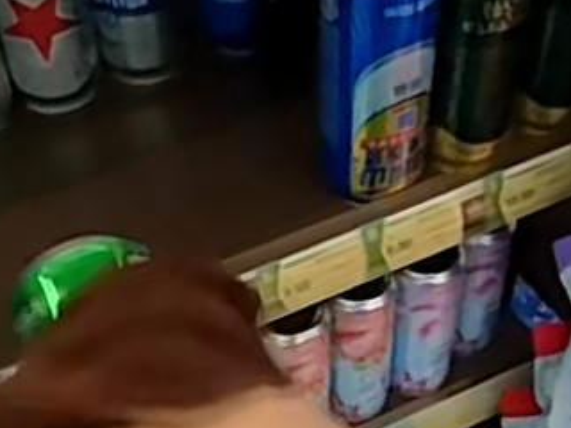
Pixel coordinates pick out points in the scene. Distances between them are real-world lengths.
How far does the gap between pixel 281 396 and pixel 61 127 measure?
450mm

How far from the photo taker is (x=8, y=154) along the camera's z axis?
751 mm

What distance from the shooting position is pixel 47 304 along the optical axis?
1.349 feet

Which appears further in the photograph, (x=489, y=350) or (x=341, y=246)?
(x=489, y=350)

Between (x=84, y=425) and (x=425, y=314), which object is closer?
(x=84, y=425)

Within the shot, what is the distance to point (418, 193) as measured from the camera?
677 millimetres

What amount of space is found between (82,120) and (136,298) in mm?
419

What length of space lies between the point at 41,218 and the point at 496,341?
404mm

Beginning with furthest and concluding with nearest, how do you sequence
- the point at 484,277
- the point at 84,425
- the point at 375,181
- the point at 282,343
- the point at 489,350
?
the point at 489,350, the point at 484,277, the point at 282,343, the point at 375,181, the point at 84,425

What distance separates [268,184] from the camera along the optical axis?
0.852 m

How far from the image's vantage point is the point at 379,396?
32.64 inches

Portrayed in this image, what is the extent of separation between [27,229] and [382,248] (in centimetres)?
27.6

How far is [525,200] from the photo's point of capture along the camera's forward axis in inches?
27.56

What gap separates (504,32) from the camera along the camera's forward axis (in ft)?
1.990

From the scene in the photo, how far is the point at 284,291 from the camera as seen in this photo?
64.1 centimetres

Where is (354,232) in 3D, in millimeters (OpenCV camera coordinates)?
(43, 12, 650)

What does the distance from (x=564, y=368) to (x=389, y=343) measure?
5.11 inches

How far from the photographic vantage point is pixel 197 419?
35.8cm

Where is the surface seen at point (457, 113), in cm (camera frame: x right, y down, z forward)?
(10.5, -6.1, 65.2)

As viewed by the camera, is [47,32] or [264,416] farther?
[47,32]

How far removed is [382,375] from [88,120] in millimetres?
298

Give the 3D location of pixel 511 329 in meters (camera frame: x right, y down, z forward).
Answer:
(0.198, 0.101, 0.914)

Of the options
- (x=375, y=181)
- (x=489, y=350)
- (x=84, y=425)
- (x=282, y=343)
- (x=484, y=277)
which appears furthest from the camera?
(x=489, y=350)
